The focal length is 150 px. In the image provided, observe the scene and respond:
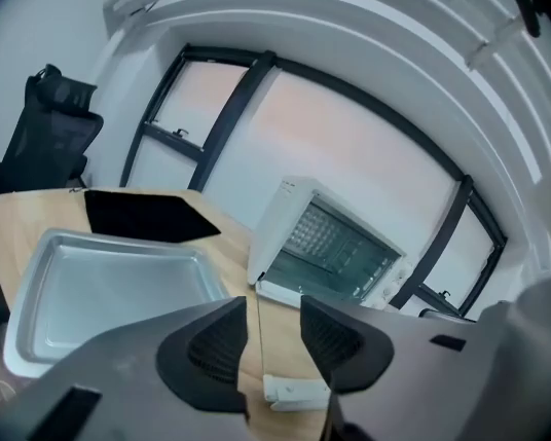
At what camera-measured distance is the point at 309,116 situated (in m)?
0.88

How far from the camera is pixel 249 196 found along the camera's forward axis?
1002 mm

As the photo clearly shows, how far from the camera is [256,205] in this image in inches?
39.44

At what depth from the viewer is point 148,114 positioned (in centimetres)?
99.5

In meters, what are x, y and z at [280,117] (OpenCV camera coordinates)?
(0.034, -0.668, 0.906)

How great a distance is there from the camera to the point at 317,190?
267 millimetres

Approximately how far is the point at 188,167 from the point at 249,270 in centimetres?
103.2

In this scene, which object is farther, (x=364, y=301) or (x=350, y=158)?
(x=350, y=158)

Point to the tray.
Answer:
[108,283]

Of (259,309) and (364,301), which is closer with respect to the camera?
(259,309)

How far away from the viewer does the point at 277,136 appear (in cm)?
92.7

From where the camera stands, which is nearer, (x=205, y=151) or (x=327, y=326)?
(x=327, y=326)

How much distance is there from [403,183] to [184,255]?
1192mm

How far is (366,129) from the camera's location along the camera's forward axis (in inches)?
32.76

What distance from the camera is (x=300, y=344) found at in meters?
0.24

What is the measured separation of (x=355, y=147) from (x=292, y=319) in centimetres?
98.3

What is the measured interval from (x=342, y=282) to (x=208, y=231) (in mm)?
472

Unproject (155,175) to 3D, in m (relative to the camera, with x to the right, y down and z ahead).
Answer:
(-1.006, -0.387, 1.088)
